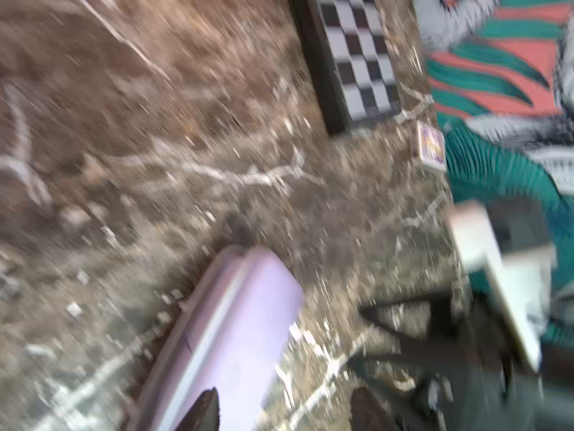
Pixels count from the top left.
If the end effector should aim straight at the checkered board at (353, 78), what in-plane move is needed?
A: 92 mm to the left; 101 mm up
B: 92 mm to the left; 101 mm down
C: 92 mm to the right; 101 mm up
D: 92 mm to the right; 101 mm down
C: 92 mm to the right; 101 mm up
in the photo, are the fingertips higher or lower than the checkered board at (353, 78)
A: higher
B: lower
B: lower
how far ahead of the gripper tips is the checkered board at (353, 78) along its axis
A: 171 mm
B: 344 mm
B: 344 mm
